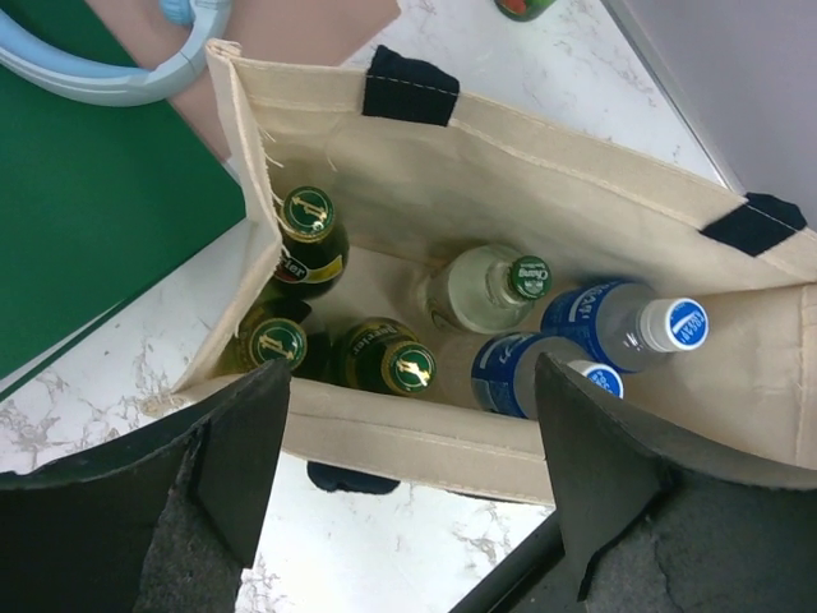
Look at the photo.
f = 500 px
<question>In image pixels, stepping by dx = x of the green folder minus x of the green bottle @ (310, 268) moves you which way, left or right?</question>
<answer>Left.</answer>
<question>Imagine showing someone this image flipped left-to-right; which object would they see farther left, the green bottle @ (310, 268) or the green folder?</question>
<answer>The green bottle.</answer>
